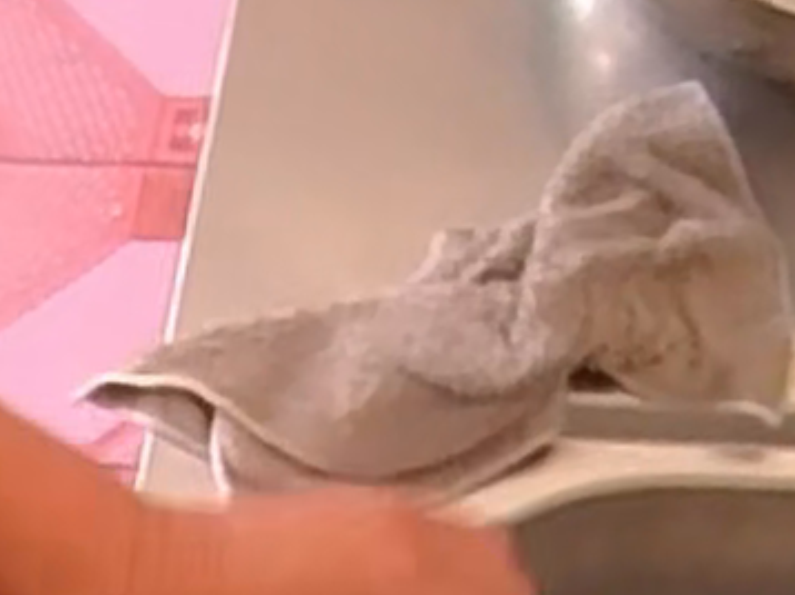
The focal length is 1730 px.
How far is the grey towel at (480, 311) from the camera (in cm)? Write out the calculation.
Endpoints: (103, 406), (705, 91)
Physical size ≈ 24.2 cm
Size in the image = √((705 − 103)² + (406 − 91)²) = 679 px
Distance = focal length × physical size ÷ size in the image = 1730 × 24.2 ÷ 679 = 61.7 cm
